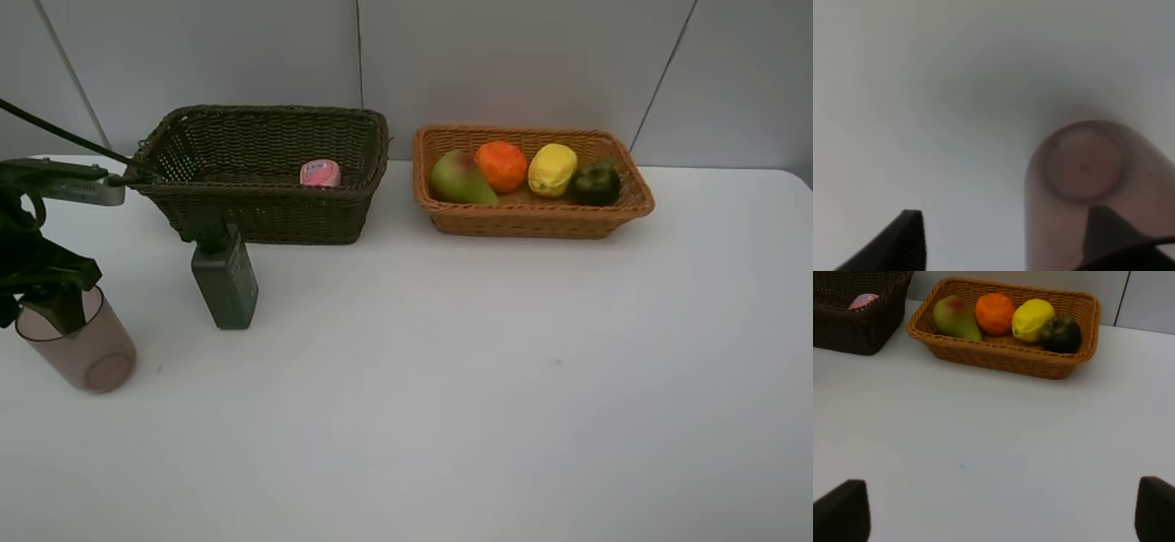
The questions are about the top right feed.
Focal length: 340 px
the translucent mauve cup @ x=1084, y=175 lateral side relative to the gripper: right
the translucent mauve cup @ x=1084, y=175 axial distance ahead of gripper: 6.1 centimetres
